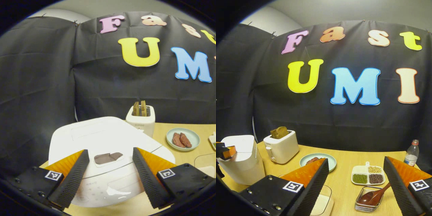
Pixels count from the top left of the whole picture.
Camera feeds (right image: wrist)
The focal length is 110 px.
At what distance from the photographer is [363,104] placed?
706 mm

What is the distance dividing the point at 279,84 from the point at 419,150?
4.297 ft

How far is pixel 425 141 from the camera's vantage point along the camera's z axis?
48.3 cm

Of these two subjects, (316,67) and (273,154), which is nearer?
(273,154)

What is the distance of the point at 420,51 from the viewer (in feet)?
1.658

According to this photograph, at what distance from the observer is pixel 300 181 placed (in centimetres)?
8.0

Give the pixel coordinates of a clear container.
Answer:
(322, 203)

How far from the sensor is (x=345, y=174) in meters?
0.430

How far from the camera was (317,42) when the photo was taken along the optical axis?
2.678 feet

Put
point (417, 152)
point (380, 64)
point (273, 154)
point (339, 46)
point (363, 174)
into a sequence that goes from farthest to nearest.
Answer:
point (339, 46), point (380, 64), point (273, 154), point (363, 174), point (417, 152)

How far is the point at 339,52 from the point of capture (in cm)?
76.0

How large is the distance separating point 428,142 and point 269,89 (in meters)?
1.426

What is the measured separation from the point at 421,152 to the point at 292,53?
145.3 centimetres

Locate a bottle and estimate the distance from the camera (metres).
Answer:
(412, 152), 0.300 metres

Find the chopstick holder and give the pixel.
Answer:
(365, 208)

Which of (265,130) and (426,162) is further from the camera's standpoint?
(265,130)

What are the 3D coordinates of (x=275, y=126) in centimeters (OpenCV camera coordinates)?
(-47.2, 18.6, 95.0)

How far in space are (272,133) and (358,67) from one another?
752mm

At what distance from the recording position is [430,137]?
45.1cm

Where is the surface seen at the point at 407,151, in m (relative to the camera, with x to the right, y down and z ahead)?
(0.344, 0.214, 0.325)
